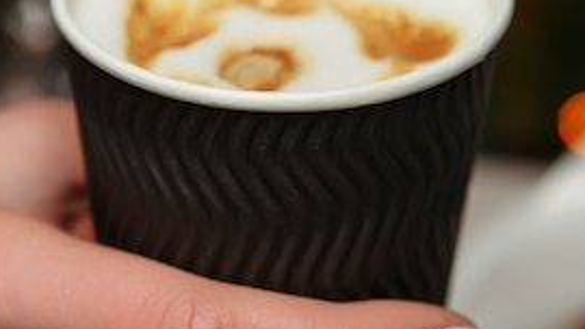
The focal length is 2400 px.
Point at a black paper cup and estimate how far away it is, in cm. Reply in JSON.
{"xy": [308, 137], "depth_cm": 40.1}
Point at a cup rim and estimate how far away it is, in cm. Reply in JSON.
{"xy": [315, 96], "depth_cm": 39.5}
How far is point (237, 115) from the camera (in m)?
0.398
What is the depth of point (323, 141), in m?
0.401
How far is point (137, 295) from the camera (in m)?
0.424
